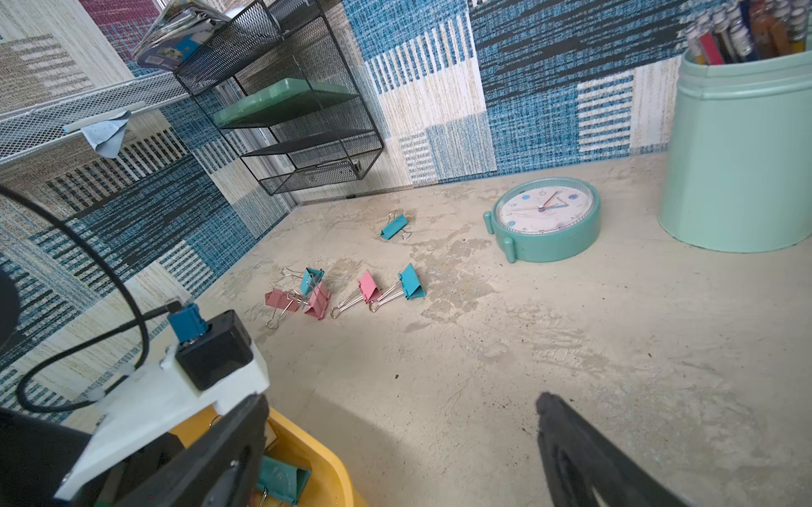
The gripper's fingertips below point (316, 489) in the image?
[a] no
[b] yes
[a]
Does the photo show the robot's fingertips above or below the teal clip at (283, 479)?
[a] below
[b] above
[b]
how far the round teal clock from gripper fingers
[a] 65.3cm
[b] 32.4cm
[b]
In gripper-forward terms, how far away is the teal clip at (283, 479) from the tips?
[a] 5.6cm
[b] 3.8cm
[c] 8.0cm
[c]
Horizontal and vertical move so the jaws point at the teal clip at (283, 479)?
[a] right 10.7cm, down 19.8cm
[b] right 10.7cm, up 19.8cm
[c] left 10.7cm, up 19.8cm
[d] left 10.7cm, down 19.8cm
[d]
